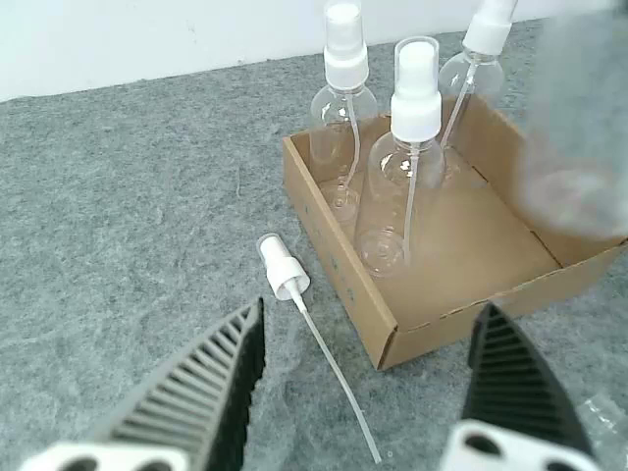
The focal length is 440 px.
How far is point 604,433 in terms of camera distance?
0.694 feet

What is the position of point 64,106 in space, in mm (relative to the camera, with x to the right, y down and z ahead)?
(-202, -107, 362)

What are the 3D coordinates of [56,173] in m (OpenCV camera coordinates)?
(-0.181, -0.046, 0.314)

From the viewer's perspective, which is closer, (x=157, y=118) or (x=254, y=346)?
(x=254, y=346)

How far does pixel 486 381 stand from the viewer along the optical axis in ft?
0.302

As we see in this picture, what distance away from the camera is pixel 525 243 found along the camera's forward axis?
28.1cm

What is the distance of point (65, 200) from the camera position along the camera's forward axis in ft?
0.978

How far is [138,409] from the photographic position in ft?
0.269

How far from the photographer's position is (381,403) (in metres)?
0.220

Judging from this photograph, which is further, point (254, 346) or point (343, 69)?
point (343, 69)

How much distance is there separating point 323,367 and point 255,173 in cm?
14.5

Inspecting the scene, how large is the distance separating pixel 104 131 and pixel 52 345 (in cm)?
17.4

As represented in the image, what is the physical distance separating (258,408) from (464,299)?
0.130m

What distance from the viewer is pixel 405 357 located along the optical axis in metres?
0.225

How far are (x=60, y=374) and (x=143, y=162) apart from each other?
0.153 m

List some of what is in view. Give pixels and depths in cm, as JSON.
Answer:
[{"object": "cardboard box", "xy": [340, 259], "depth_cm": 22.7}]

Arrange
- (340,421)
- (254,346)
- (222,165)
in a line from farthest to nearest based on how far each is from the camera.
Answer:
(222,165) > (340,421) > (254,346)

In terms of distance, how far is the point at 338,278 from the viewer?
24.1 centimetres
